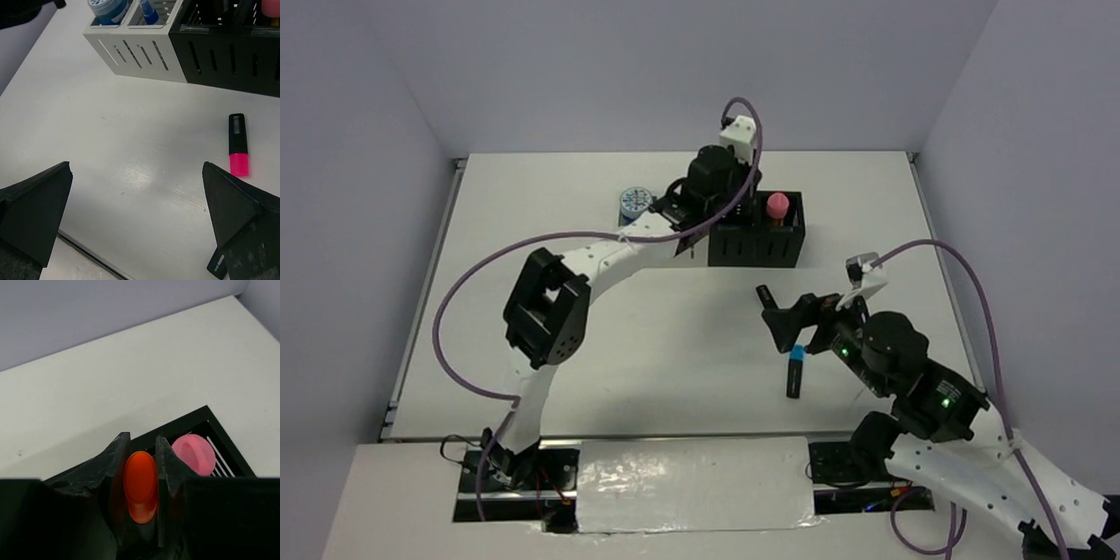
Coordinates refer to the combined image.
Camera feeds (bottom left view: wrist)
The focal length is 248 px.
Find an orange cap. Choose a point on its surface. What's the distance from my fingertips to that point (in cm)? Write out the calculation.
Where the fingertips would meet: at (142, 441), depth ≈ 14.9 cm
Orange cap: at (140, 487), depth ≈ 10.9 cm
Ahead = object depth − fingertip depth = 10.9 − 14.9 = -4.0 cm
Right of the fingertips ≈ 0.1 cm
Down from the fingertips ≈ 1.6 cm
Distance = √(ahead² + right² + down²) = √((-4.0)² + 0.1² + 1.6²) = 4.3 cm
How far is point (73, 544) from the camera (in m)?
0.05
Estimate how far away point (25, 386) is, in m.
0.39
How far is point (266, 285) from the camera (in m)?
0.53
